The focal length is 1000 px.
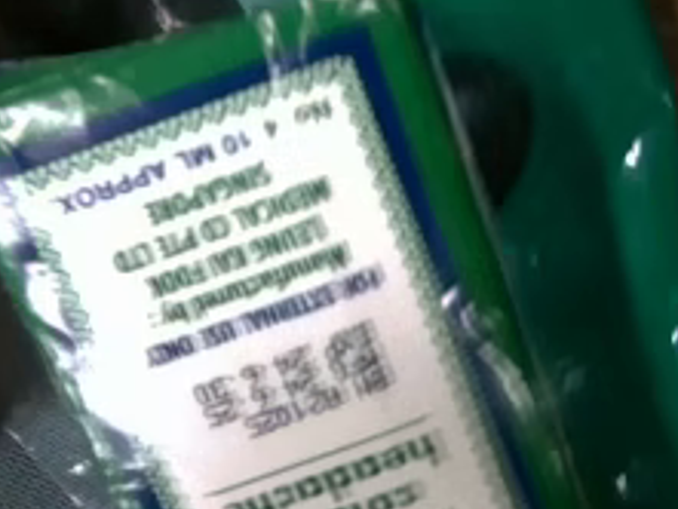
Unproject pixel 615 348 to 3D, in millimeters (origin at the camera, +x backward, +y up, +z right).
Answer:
(-92, -9, 26)

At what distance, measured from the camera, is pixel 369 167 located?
0.07 meters

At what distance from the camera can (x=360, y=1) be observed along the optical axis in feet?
0.23

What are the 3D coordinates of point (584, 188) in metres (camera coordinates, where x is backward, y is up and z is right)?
(-0.091, 0.006, 0.023)

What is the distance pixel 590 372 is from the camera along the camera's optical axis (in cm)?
9.2

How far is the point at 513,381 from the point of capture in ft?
0.23

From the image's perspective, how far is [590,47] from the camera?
9.2 centimetres

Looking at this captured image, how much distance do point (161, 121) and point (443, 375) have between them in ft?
0.08

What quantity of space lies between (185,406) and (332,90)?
0.078 ft

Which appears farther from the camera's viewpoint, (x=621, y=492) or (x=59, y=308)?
(x=621, y=492)

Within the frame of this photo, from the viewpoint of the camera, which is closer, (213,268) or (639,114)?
(213,268)

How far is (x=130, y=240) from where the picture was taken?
70mm

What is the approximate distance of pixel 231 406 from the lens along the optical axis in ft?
0.23

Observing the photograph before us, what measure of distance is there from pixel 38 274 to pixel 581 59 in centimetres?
5.2

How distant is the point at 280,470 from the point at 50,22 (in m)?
0.05

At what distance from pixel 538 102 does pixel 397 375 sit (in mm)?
36

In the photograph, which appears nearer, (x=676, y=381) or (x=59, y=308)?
(x=59, y=308)

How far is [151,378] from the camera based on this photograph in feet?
0.24

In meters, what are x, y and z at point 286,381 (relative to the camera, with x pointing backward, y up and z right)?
(-0.069, -0.009, -0.003)

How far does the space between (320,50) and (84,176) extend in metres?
0.02

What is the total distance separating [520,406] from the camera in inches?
2.76
